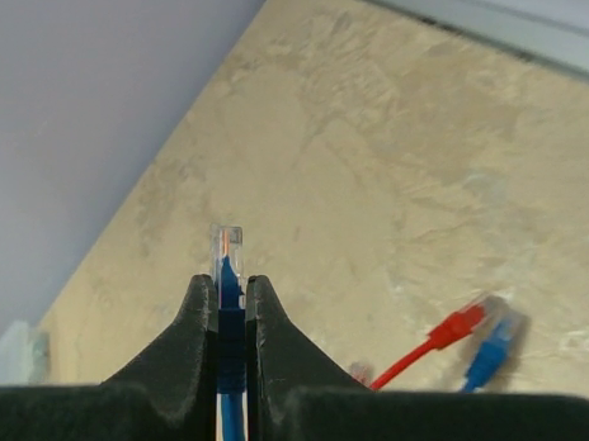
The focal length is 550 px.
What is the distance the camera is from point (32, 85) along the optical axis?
1.955 ft

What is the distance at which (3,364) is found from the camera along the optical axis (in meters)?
0.632

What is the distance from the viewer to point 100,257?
65.6cm

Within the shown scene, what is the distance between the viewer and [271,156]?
0.508 metres

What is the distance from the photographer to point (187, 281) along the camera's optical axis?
0.517 meters

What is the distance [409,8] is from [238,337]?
424mm

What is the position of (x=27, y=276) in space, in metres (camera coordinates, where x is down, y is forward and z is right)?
(0.077, 0.713, -0.363)

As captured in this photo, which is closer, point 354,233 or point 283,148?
point 354,233

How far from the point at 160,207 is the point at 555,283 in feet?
1.385

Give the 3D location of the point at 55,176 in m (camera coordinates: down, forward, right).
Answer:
(-0.055, 0.661, -0.299)

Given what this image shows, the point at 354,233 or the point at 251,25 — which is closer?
the point at 354,233

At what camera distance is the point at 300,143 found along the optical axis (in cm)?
48.6

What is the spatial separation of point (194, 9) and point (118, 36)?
96 mm

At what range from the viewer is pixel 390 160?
0.411 m

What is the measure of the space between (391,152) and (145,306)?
29.4 cm

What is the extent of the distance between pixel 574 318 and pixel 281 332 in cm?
23.6

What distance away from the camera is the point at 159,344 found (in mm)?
93

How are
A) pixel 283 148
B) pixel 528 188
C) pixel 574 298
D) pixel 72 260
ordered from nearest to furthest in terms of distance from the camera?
1. pixel 574 298
2. pixel 528 188
3. pixel 283 148
4. pixel 72 260

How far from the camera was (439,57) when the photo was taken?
1.372 ft

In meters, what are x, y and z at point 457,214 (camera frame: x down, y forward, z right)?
(-0.003, 0.356, 0.101)

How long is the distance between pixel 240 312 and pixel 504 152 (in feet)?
0.926

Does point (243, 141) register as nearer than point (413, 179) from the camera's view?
No

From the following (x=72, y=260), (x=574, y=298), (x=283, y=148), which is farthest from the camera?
(x=72, y=260)
